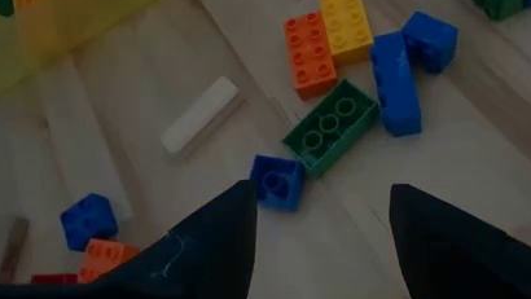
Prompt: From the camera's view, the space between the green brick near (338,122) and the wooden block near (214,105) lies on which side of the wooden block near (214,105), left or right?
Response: Right.

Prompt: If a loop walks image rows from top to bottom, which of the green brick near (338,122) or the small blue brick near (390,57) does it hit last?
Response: The green brick.

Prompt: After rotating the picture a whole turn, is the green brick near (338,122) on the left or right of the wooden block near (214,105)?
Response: Right.

